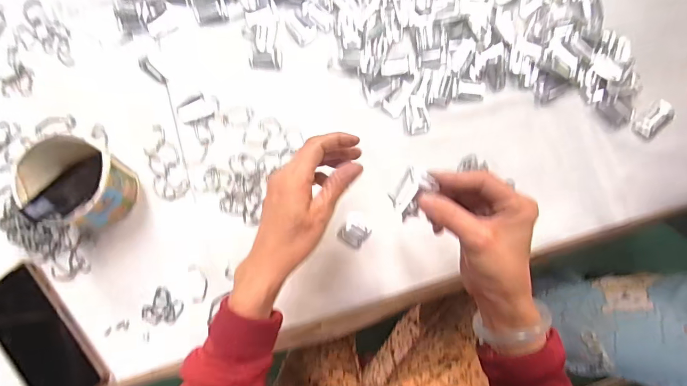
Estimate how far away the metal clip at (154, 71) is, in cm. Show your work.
Edge pixels: (139, 58), (163, 84)
True size ≈ 4.4 cm
Size in the image = √((163 - 139)² + (84 - 58)²) = 35 px
Focal length ≈ 380 px
Distance from the camera = focal length · true size / size in the image = 380 · 4.4 / 35 = 47.8 cm
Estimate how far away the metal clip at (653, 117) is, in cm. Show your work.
Edge pixels: (635, 135), (670, 103)
True size ≈ 5.9 cm
Size in the image = √((670 - 635)² + (135 - 103)²) = 47 px
Distance from the camera = focal length · true size / size in the image = 380 · 5.9 / 47 = 47.7 cm
